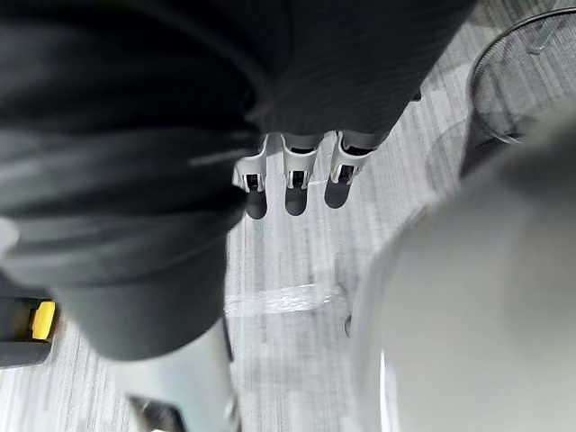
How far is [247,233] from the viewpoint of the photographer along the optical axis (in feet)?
2.51

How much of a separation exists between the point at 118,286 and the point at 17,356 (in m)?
1.19

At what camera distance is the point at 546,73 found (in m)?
0.55

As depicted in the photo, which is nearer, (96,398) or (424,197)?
(424,197)

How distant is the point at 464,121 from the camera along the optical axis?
1.977 ft

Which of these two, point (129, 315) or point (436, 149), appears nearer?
point (129, 315)

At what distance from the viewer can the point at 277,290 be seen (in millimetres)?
675

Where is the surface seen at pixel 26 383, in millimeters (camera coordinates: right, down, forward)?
(-938, 580, 994)

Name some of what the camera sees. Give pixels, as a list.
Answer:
- black mesh bin (517, 76)

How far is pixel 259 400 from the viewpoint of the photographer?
2.017ft

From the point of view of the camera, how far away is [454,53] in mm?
651

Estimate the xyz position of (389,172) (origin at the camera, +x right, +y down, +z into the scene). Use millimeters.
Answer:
(258, -130, 639)

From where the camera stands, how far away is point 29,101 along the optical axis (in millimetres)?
37

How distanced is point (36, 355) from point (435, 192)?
1.28 m

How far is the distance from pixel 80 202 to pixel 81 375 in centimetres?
114.5

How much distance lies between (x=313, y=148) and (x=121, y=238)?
105 millimetres

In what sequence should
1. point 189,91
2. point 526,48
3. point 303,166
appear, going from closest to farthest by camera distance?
1. point 189,91
2. point 303,166
3. point 526,48

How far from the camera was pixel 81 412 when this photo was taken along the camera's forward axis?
837mm
